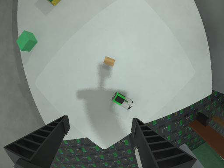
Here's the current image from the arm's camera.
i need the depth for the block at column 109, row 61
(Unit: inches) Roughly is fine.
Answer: Approximately 12 inches.
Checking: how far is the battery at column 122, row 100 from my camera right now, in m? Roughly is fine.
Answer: Approximately 0.31 metres.
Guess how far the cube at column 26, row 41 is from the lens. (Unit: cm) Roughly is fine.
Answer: Approximately 25 centimetres.
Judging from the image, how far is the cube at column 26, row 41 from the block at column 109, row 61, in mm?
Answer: Approximately 284 millimetres.
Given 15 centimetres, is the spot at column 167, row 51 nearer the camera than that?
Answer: No.
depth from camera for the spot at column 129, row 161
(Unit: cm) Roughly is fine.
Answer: Approximately 157 centimetres.
